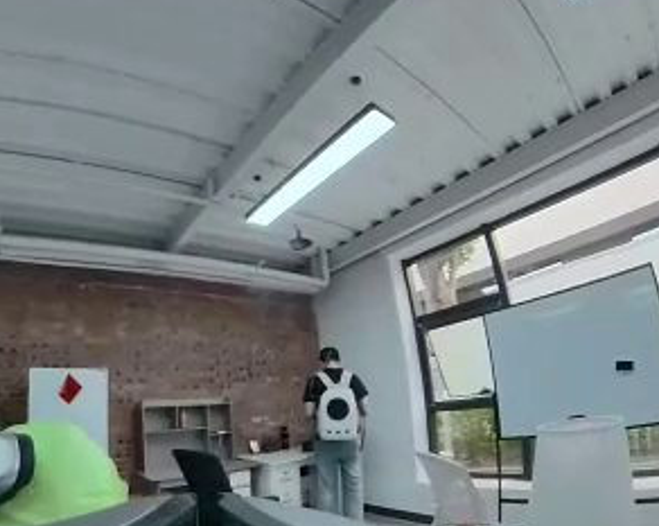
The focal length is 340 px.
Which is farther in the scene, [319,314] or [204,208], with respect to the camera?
[319,314]

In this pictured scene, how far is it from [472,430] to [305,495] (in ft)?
5.59

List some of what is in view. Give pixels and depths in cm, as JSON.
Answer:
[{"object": "backpack", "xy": [332, 416], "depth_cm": 271.7}]

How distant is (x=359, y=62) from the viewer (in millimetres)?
1650

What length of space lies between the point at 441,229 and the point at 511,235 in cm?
63.9

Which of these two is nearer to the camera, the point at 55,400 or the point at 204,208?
the point at 55,400

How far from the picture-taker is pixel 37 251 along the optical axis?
201.2 cm

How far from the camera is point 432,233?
3.44 meters

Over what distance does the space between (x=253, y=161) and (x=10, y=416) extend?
266.0cm

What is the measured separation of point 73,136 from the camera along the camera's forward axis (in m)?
1.70

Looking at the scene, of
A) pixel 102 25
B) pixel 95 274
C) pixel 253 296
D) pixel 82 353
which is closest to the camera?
pixel 102 25

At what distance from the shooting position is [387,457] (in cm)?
325.6

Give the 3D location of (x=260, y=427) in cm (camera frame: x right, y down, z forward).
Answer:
(-65.4, 175.1, 333.6)

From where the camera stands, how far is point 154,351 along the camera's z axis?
9.131 feet

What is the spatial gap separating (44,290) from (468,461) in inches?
166.01

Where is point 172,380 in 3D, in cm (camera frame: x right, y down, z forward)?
(-141.9, 108.8, 280.5)

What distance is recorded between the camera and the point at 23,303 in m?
2.03

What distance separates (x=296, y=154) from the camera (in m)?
2.50
